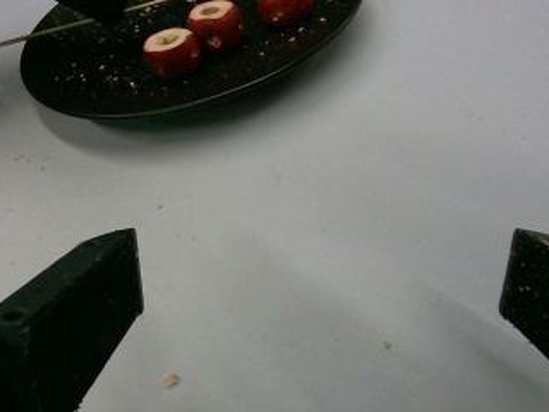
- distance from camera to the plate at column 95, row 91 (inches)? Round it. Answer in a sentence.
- It's 8 inches away.
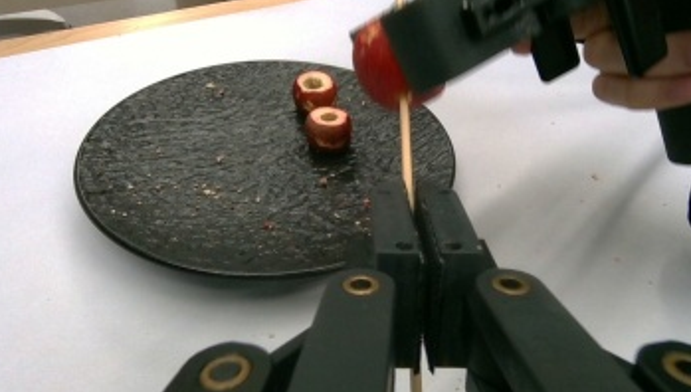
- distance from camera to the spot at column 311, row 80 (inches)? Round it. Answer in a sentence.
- It's 12 inches away.
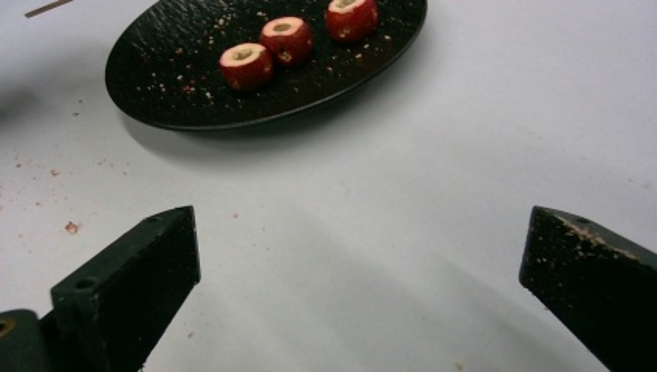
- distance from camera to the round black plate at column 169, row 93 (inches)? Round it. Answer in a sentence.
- It's 8 inches away.
